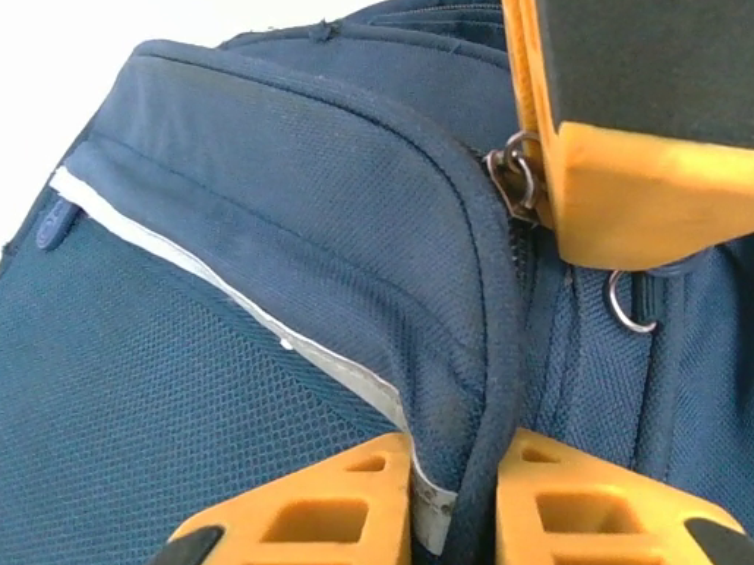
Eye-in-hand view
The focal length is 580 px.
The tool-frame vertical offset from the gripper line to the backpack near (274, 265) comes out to 0.015 meters up.
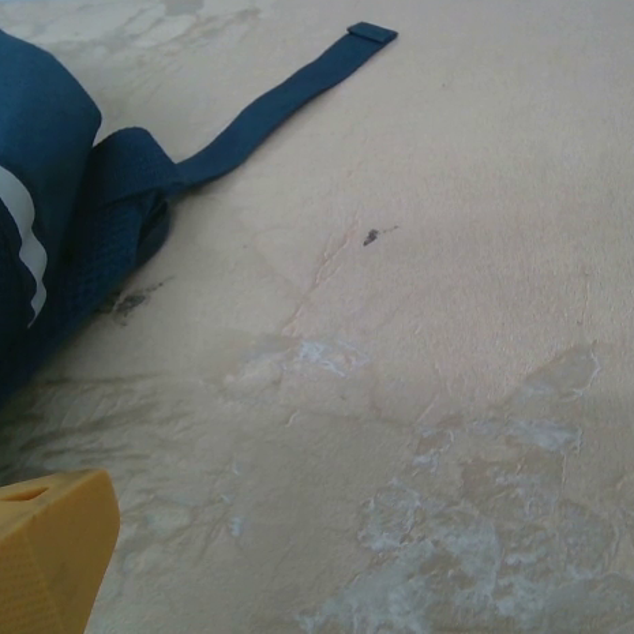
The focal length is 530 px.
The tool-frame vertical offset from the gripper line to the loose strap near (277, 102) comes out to 0.047 meters up.
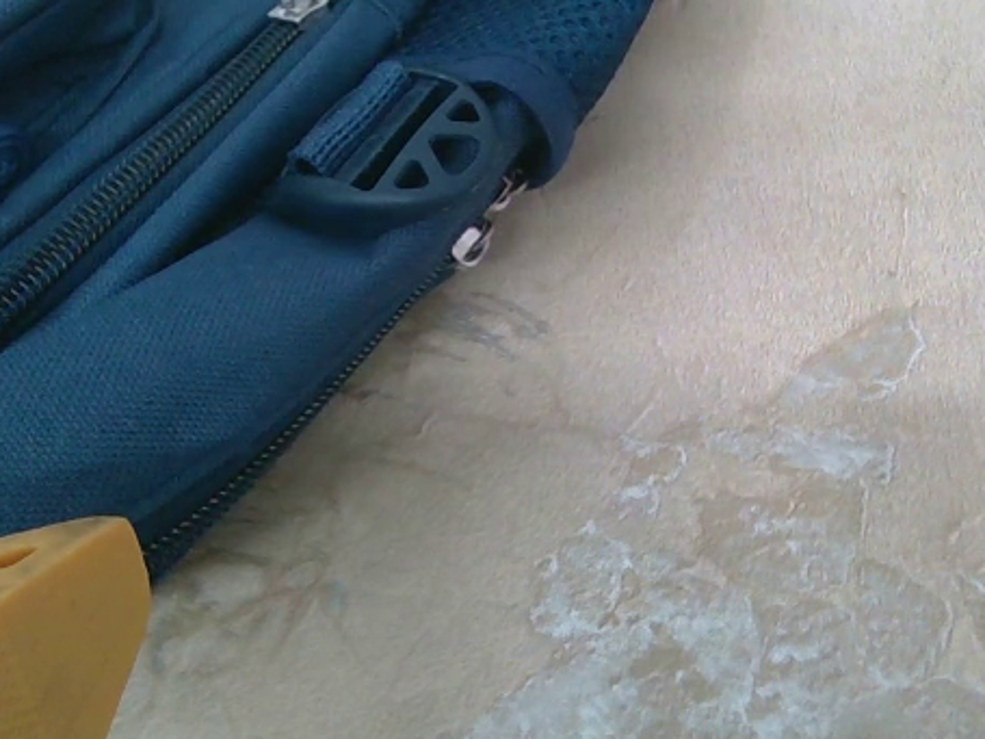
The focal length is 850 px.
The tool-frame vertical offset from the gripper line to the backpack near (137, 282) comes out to 0.018 meters up.
